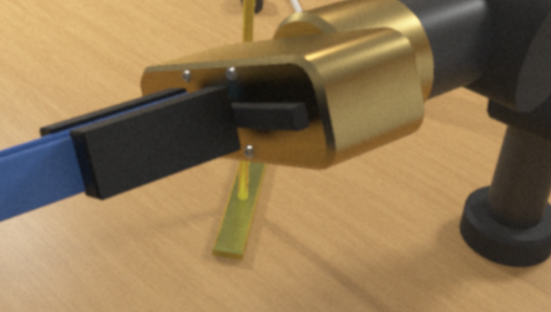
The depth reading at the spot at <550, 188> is 74.2 cm.
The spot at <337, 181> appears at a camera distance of 85.7 cm.
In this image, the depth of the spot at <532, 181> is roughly 72.5 cm.
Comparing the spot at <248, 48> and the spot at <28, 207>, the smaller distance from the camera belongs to the spot at <28, 207>.
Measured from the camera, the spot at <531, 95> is 39.3 cm away.
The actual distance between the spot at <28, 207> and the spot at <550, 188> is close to 58.7 cm.
